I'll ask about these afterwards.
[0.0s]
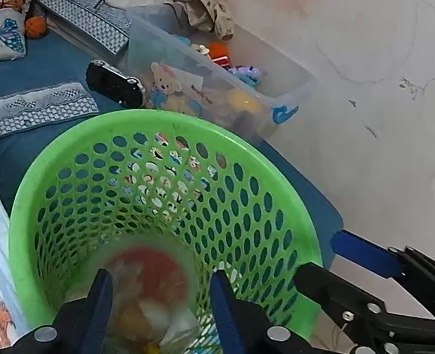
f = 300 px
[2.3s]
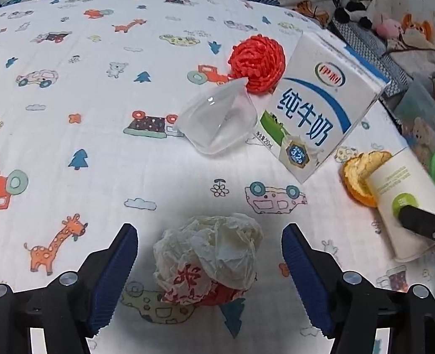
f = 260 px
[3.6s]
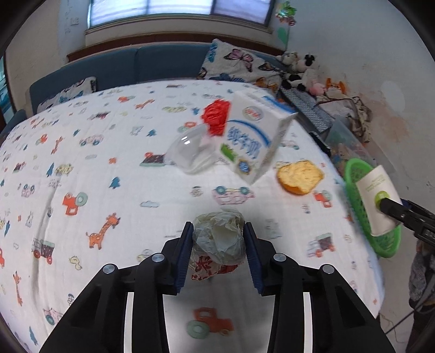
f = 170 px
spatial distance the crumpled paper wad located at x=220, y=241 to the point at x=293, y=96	1268 mm
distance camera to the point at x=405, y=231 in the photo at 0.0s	753 mm
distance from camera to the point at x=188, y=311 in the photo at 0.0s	358 mm
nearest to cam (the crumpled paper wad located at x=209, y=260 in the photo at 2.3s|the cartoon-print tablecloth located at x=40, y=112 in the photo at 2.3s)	The crumpled paper wad
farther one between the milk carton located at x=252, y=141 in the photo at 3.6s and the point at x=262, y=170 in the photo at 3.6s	The point at x=262, y=170 in the photo at 3.6s
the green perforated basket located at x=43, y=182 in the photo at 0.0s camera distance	198 mm
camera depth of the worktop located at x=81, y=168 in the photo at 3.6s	193 mm
